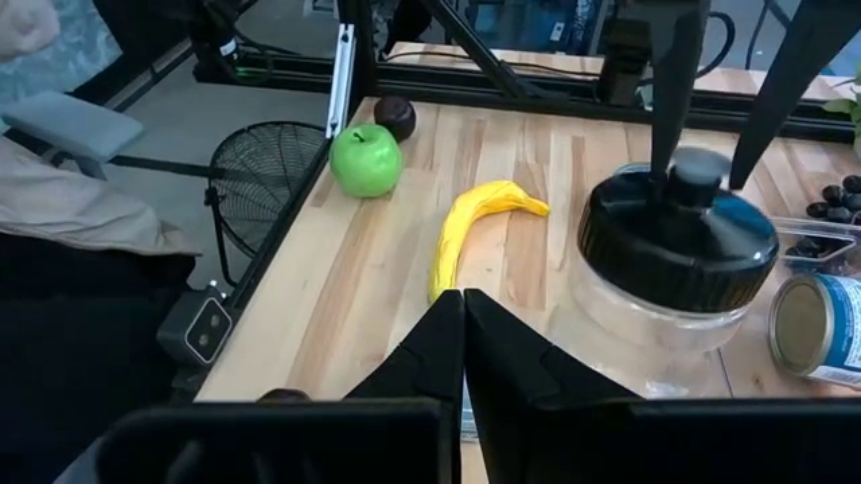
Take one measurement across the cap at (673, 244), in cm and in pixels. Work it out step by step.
Real size ≈ 4.8 cm
Opposite edges: (646, 300), (711, 170)
Size in pixels = √((711 − 646)² + (300 − 170)²) = 145 px
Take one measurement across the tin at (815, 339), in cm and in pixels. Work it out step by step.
Real size ≈ 7.5 cm
Opposite edges: (815, 274), (815, 378)
Size in pixels = 378 − 274 = 104 px
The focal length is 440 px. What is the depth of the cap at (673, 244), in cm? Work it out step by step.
Distance = focal length × real size ÷ size in pixels = 440 × 4.8 ÷ 145 = 14.6 cm
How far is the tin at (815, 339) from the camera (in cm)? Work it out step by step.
Distance = focal length × real size ÷ size in pixels = 440 × 7.5 ÷ 104 = 31.7 cm
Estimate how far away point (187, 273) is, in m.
0.830
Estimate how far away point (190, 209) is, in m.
1.702
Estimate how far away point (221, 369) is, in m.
0.366
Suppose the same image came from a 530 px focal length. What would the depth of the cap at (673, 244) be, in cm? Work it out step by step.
Distance = focal length × real size ÷ size in pixels = 530 × 4.8 ÷ 145 = 17.5 cm
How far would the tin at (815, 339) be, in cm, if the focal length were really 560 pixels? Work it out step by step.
Distance = focal length × real size ÷ size in pixels = 560 × 7.5 ÷ 104 = 40.4 cm
